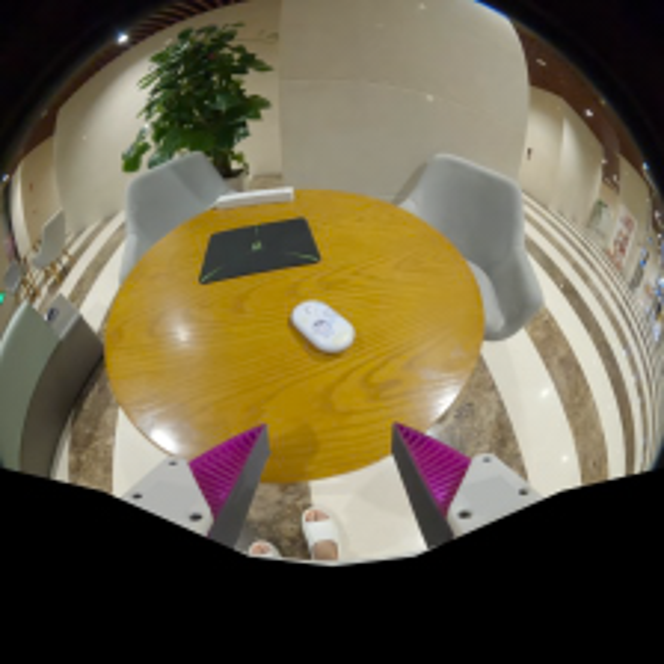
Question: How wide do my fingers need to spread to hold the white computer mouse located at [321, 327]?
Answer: Somewhere near 5.6 cm.

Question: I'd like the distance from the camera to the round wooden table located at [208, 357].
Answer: Depth: 35.4 cm.

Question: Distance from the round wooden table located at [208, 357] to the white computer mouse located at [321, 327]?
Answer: Straight line: 17.4 cm.

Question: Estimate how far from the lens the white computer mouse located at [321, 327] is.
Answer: I'd say 36.3 cm.

